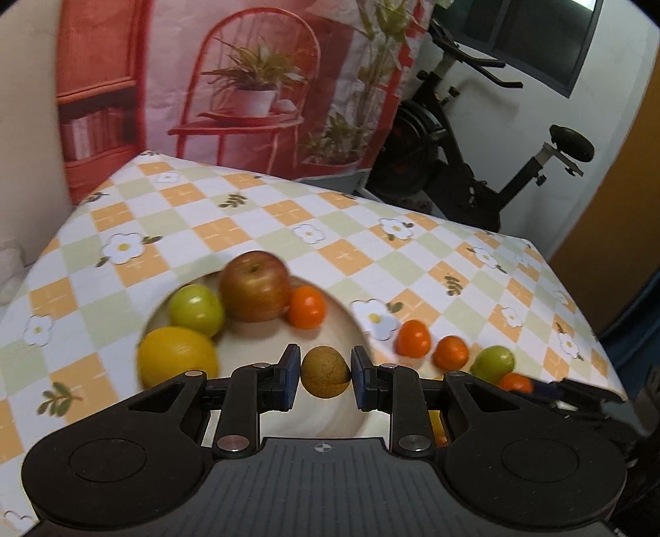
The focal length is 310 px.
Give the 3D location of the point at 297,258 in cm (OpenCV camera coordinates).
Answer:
(-3.1, -2.5, 37.0)

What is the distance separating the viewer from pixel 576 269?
0.735 metres

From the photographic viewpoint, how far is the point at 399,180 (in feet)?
4.700

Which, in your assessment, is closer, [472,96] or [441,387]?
[441,387]

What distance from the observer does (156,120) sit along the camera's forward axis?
599 millimetres

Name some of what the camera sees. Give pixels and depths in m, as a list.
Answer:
- red apple [254,287]: 0.244 m
- plate [354,329]: 0.283 m
- lemon [177,361]: 0.182 m
- exercise bike [454,186]: 1.254 m
- brownish round fruit [325,372]: 0.148 m
- green fruit [197,309]: 0.228 m

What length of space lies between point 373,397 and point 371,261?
1.004ft

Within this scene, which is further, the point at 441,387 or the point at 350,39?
the point at 350,39

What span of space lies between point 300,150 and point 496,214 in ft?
2.823

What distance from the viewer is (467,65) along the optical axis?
1.170 metres

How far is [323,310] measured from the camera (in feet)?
0.928

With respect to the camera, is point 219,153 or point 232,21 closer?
point 232,21

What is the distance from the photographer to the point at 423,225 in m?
0.522

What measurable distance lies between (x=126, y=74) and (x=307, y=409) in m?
0.725

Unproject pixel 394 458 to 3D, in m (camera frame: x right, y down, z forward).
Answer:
(0.015, 0.036, 0.054)

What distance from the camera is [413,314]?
13.93 inches

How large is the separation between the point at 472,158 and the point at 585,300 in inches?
37.45

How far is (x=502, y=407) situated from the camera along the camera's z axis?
0.238 ft
